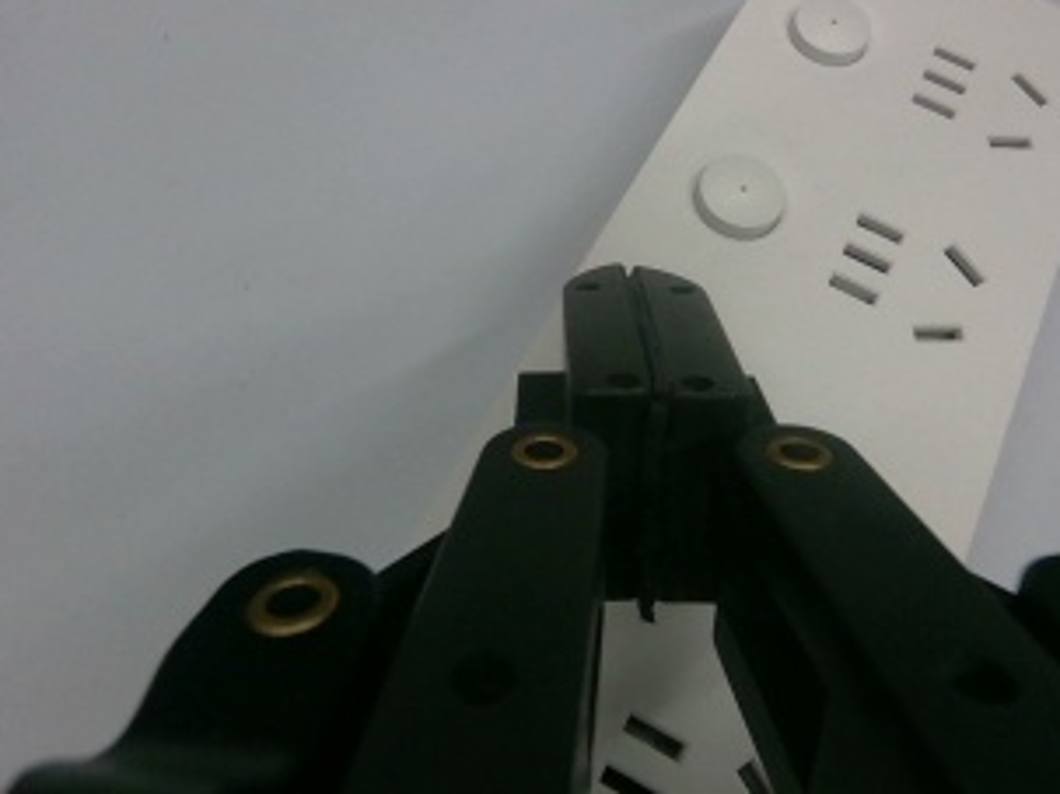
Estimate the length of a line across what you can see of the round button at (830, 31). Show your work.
True span ≈ 1.5 cm
Opposite edges: (792, 31), (869, 31)
Span in the image = 869 − 792 = 77 px
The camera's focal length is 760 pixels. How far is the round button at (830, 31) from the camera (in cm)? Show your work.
Depth = focal length × true span ÷ span in the image = 760 × 1.5 ÷ 77 = 14.8 cm
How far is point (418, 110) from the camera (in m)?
0.164
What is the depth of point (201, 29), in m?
0.170
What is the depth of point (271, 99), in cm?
16.3
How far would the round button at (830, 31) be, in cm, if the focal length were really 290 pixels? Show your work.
Depth = focal length × true span ÷ span in the image = 290 × 1.5 ÷ 77 = 5.6 cm
